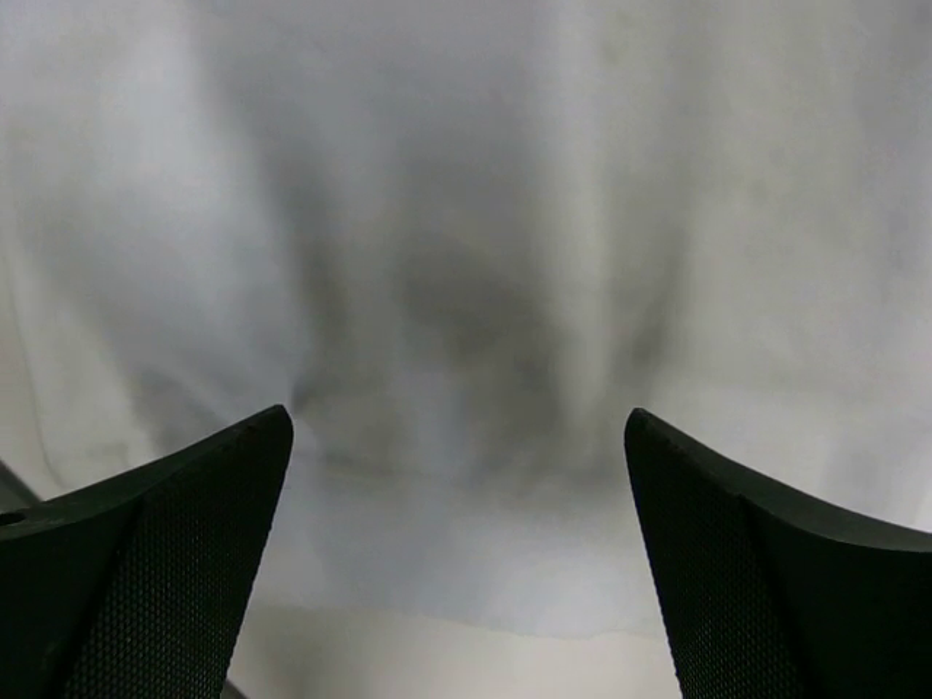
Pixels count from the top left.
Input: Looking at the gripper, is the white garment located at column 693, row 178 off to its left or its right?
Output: Measured against the claw, the white garment located at column 693, row 178 lies right.
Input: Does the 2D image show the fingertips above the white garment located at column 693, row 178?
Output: No.
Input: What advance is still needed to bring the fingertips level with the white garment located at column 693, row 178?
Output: For the fingertips to be even with the white garment located at column 693, row 178, the arm must advance 1.3 inches.
